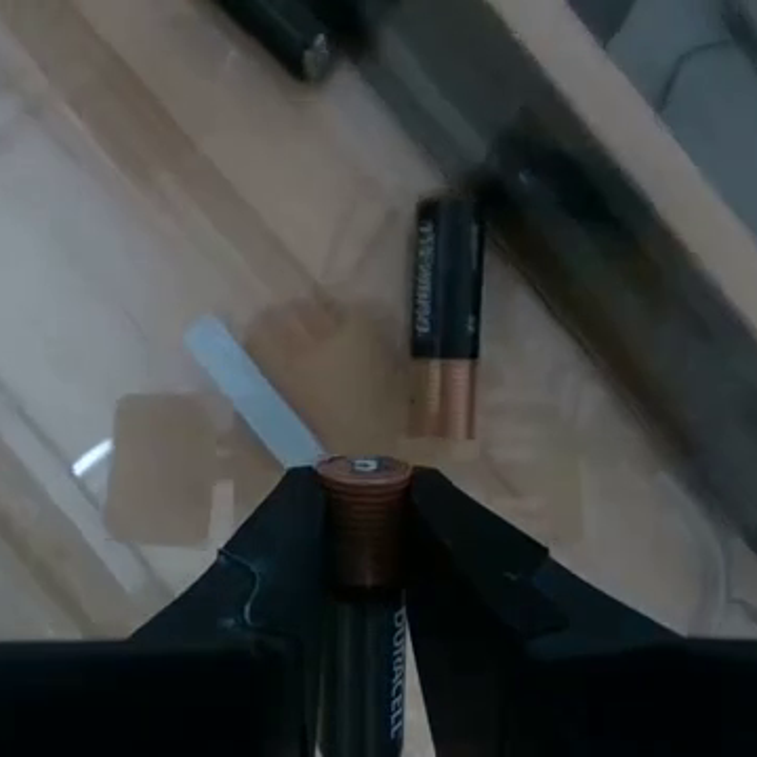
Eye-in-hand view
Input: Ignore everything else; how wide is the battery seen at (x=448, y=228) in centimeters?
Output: Approx. 1.3 centimeters
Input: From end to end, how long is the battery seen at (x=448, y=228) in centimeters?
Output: Approx. 4.8 centimeters
